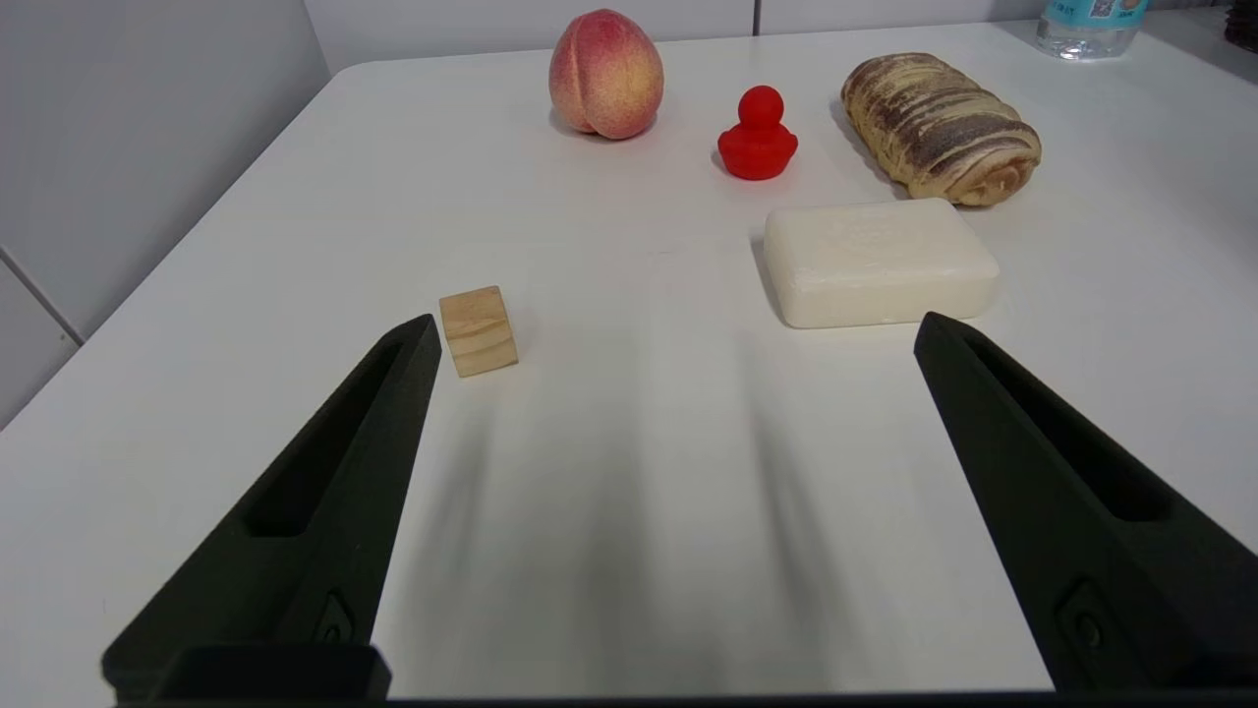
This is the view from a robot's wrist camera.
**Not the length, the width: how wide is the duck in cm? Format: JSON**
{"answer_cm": 3.7}

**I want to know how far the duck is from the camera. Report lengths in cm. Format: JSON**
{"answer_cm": 35.7}

